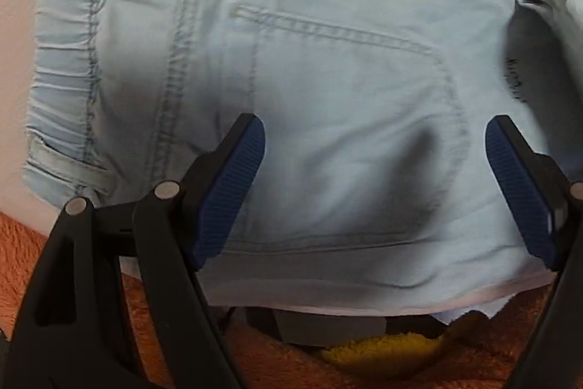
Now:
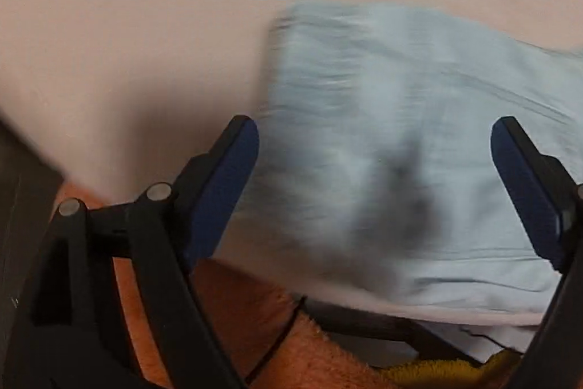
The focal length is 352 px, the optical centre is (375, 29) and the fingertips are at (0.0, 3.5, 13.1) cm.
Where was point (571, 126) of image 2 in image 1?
[441, 57]
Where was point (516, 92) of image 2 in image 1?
[343, 24]
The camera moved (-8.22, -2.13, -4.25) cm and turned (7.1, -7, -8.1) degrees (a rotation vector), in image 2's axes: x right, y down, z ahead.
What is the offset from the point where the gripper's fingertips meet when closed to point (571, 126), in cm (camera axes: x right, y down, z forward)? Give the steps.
Same point in image 1: (441, 57)
Lens distortion: too large to triangulate
Depth by eye ≈ 22.7 cm
Right of the camera ≈ 14.7 cm
Down from the camera ≈ 7.3 cm
From the fingertips = (right, down, depth) − fingertips = (14.7, 7.3, 22.7) − (0.0, 3.5, 13.1) = (14.7, 3.8, 9.6) cm
If I closed now, would that point be between the fingertips? no
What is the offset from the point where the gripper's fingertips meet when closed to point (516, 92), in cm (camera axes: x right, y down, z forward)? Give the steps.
Same point in image 1: (343, 24)
Lens distortion: too large to triangulate
Depth by eye ≈ 21.8 cm
Right of the camera ≈ 9.4 cm
Down from the camera ≈ 4.2 cm
From the fingertips = (right, down, depth) − fingertips = (9.4, 4.2, 21.8) − (0.0, 3.5, 13.1) = (9.4, 0.7, 8.7) cm
If I closed now, would that point be between the fingertips? no
